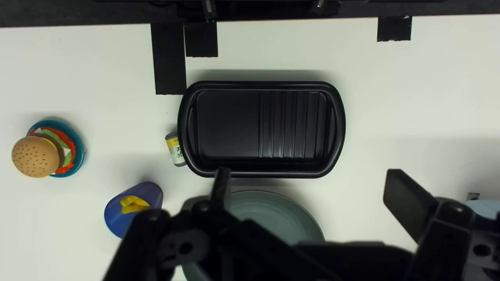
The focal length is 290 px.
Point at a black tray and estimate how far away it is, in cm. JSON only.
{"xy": [261, 128], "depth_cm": 46.6}
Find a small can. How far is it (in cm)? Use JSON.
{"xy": [170, 137], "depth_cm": 45.0}
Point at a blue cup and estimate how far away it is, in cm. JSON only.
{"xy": [120, 213], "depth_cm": 44.4}
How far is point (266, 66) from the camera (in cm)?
44.4
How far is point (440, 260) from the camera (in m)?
0.079
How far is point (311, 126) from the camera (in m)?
0.464
